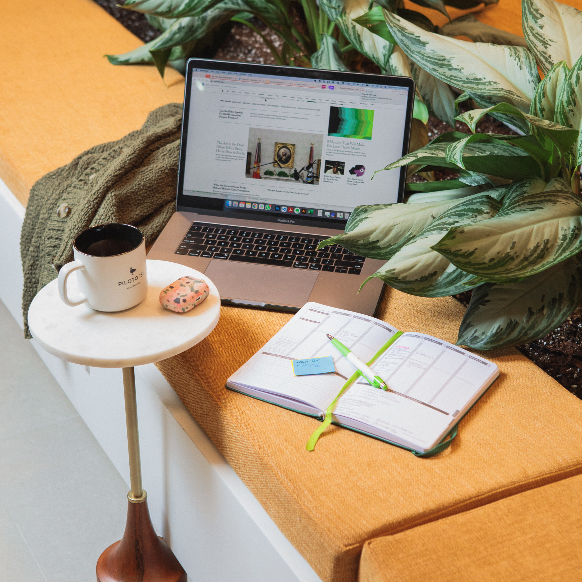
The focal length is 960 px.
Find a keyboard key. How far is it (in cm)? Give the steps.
Position in the image: (261, 261)
Opposite edges: (230, 258), (292, 264)
Size in the image = √((292 - 230)² + (264 - 258)²) = 62 px
True size ≈ 8.8 cm
Distance from the camera = focal length · true size / size in the image = 960 · 8.8 / 62 = 136.3 cm
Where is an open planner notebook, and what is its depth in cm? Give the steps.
Position in the image: (366, 407)
Opposite edges: (252, 358), (480, 393)
Size in the image = √((480 - 252)² + (393 - 358)²) = 231 px
True size ≈ 27.6 cm
Distance from the camera = focal length · true size / size in the image = 960 · 27.6 / 231 = 114.7 cm
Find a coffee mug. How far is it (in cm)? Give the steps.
Position in the image: (107, 268)
Opposite edges: (87, 304), (131, 226)
Size in the image = √((131 - 87)² + (304 - 226)²) = 90 px
True size ≈ 10.6 cm
Distance from the camera = focal length · true size / size in the image = 960 · 10.6 / 90 = 113.1 cm
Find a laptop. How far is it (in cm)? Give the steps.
Position in the image: (283, 180)
Opposite edges: (232, 303), (329, 73)
Size in the image = √((329 - 232)² + (303 - 73)²) = 250 px
True size ≈ 36.2 cm
Distance from the camera = focal length · true size / size in the image = 960 · 36.2 / 250 = 139.0 cm
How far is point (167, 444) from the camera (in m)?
1.257
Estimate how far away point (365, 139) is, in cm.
137.6
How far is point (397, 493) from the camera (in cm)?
103.6
